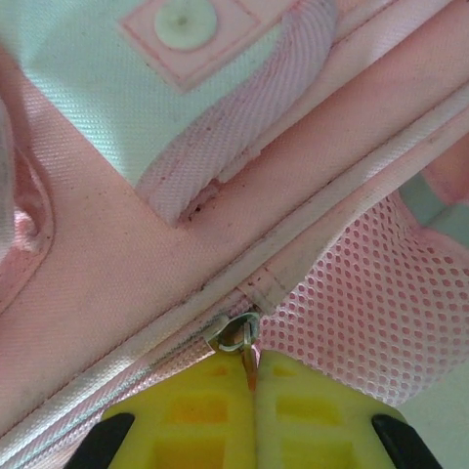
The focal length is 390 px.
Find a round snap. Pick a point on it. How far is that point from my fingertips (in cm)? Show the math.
Where the fingertips would meet: pixel (253, 371), depth ≈ 9.4 cm
Round snap: pixel (184, 20), depth ≈ 8.5 cm
Forward = object depth - fingertip depth = 8.5 - 9.4 = -0.9 cm
Right of the fingertips ≈ -1.6 cm
Down from the fingertips ≈ -8.2 cm
Total distance = √(forward² + right² + down²) = √((-0.9)² + (-1.6)² + (-8.2)²) = 8.4 cm
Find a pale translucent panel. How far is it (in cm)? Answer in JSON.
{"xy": [75, 88], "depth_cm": 9.1}
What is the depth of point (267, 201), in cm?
9.2
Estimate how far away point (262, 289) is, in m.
0.092
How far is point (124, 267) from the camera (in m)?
0.095
